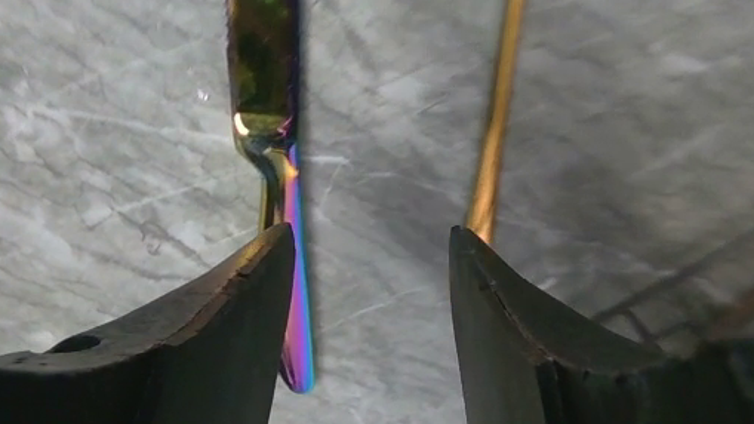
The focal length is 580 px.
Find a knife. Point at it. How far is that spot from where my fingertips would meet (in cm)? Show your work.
Where the fingertips would meet: pixel (368, 241), depth: about 14.9 cm
Knife: pixel (259, 9), depth: about 15.3 cm
Forward = object depth - fingertip depth = 15.3 - 14.9 = 0.4 cm
Right of the fingertips: about -2.9 cm
Down from the fingertips: about -6.0 cm
Total distance = sqrt(forward^2 + right^2 + down^2) = sqrt(0.4^2 + (-2.9)^2 + (-6.0)^2) = 6.7 cm
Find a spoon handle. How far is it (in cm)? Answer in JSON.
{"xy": [508, 68], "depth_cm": 16.3}
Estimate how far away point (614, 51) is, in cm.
16.0
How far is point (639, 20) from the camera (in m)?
0.16
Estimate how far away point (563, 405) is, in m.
0.05
